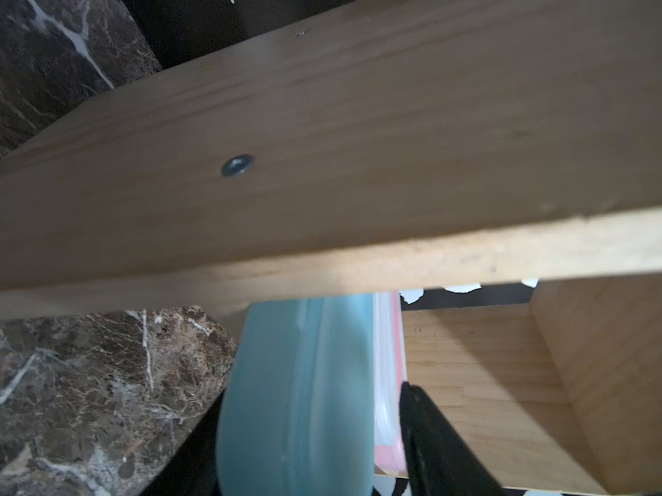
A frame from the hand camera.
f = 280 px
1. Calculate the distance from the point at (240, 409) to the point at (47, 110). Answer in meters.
0.281 m
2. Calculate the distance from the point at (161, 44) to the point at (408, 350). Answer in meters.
0.492 m
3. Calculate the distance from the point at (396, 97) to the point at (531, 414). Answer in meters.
0.398 m
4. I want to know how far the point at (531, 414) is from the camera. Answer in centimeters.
33.0 cm
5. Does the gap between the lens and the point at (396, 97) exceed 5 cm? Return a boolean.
True
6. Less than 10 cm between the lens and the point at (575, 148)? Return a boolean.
True
